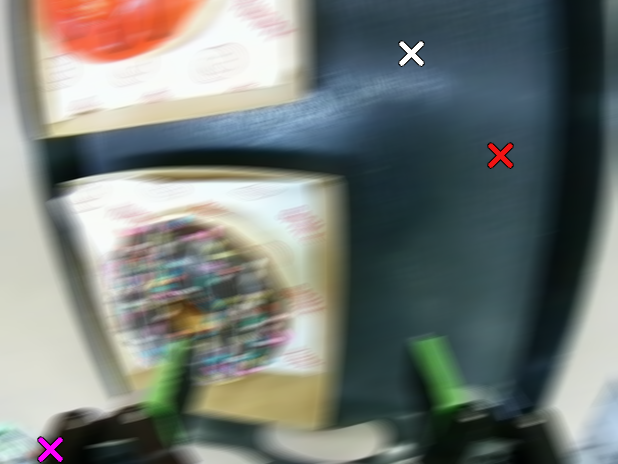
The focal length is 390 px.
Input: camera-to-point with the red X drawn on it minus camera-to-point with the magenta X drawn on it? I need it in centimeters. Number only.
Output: 9.6
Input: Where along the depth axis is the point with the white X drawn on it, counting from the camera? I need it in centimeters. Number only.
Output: 15.8
